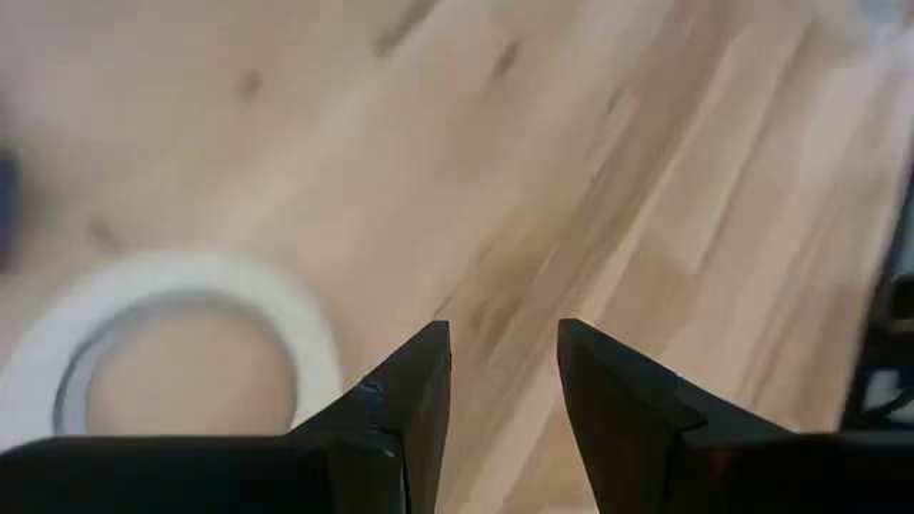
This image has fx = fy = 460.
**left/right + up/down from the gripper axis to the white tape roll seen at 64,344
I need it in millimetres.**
left 167, then down 37

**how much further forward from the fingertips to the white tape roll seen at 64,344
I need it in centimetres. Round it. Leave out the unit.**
6

